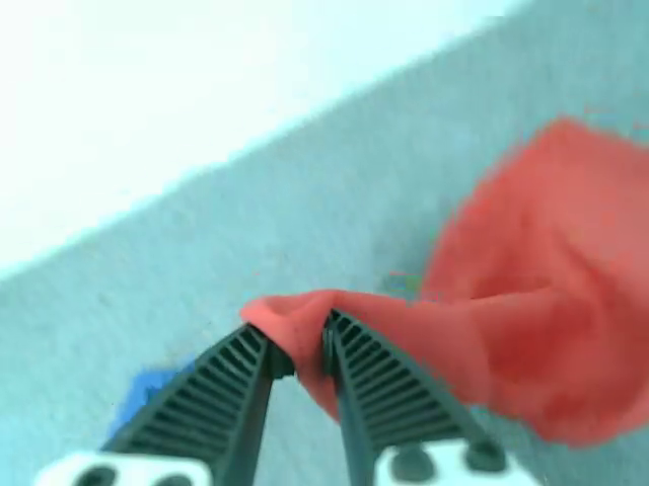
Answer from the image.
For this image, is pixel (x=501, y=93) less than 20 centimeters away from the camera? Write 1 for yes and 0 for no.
0
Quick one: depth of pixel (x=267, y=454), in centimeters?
34
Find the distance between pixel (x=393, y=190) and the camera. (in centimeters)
40
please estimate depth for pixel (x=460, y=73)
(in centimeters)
42
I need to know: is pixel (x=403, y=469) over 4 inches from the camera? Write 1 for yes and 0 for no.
0
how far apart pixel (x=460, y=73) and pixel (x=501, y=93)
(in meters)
0.04
